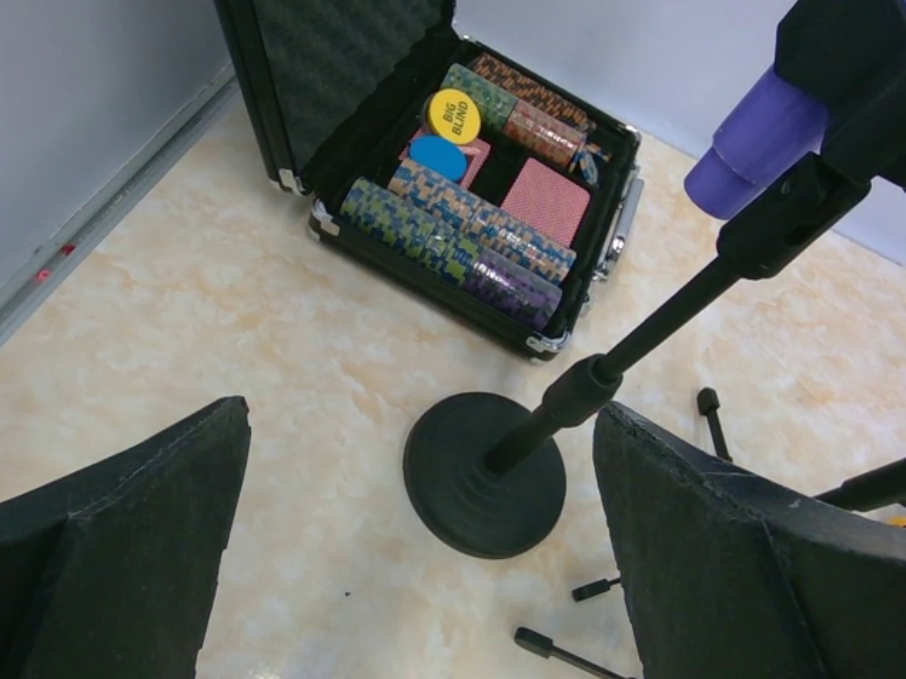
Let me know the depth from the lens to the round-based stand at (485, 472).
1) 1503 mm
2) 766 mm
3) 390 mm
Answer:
3
